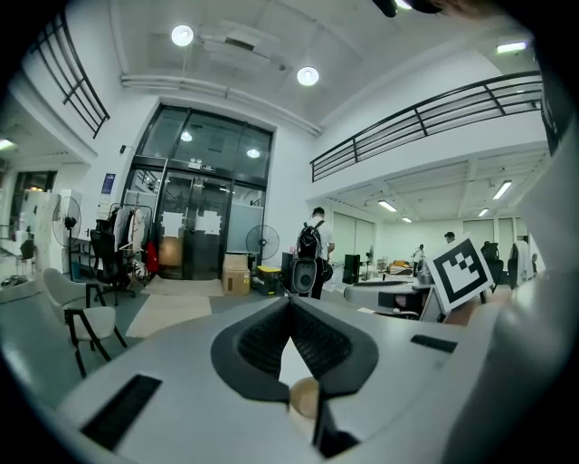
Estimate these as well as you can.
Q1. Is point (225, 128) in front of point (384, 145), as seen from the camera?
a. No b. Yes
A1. a.

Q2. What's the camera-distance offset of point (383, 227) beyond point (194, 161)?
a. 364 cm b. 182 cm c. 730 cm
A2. a.

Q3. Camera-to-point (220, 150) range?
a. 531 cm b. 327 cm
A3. b.

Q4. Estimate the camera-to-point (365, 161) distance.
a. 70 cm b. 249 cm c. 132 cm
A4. b.

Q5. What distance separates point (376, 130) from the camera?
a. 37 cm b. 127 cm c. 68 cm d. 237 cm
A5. d.

